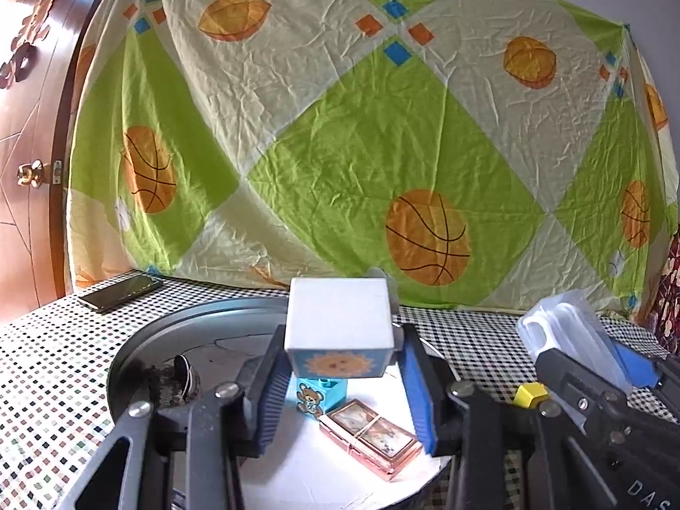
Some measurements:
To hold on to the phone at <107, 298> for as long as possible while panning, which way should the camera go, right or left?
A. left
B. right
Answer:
A.
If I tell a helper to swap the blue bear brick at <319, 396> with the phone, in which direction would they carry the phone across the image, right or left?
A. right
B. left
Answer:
A.
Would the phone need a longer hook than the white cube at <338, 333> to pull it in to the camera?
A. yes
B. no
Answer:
A.
